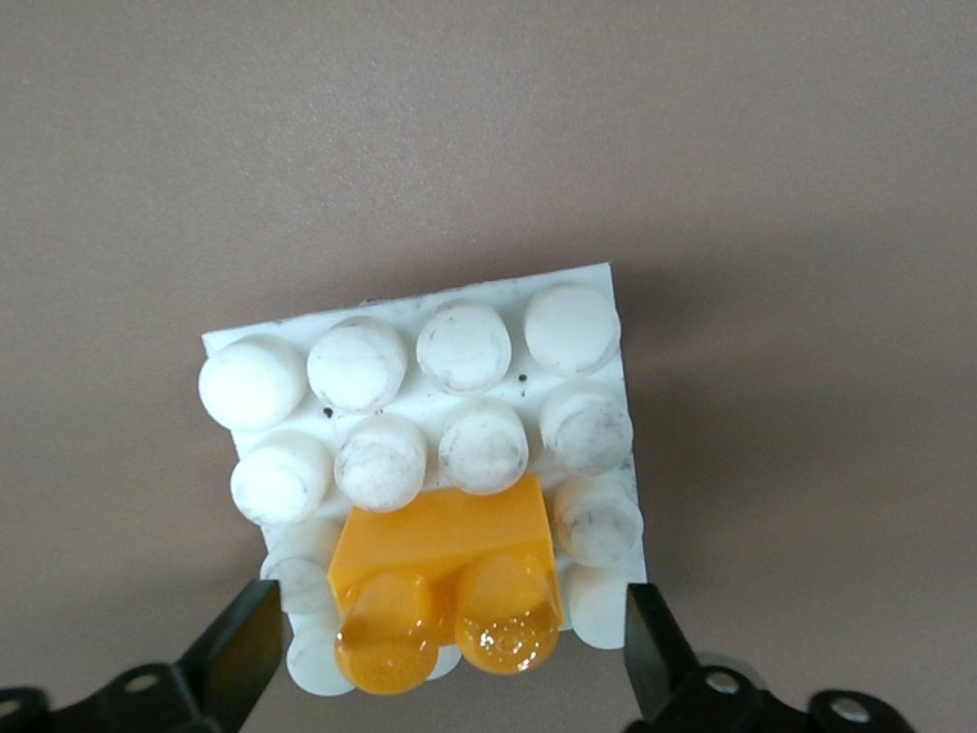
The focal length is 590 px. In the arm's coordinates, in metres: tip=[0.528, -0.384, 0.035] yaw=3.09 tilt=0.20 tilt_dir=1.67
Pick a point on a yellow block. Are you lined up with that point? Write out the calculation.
Yellow block: pixel (444, 587)
Spot straight below the gripper: (456, 596)
Error right in the picture: about -0.003 m
Error up in the picture: about 0.006 m
Picture right, in the arm's axes = (cos(yaw), sin(yaw)) = (cos(3.09), sin(3.09)) = (-0.999, 0.052)
Picture up, in the arm's axes = (-sin(yaw), cos(yaw)) = (-0.052, -0.999)
Move = error right * picture right + error up * picture up = -0.003 * (-0.999, 0.052) + 0.006 * (-0.052, -0.999) = (0.003, -0.006) m
New position = tip + move = (0.528, -0.384) + (0.003, -0.006) = (0.531, -0.390) m
Distance to move = sqrt(0.003^2 + (-0.006)^2) = 0.007 m
Lined up (within 0.02 m)? 0.007 < 0.02, so yes
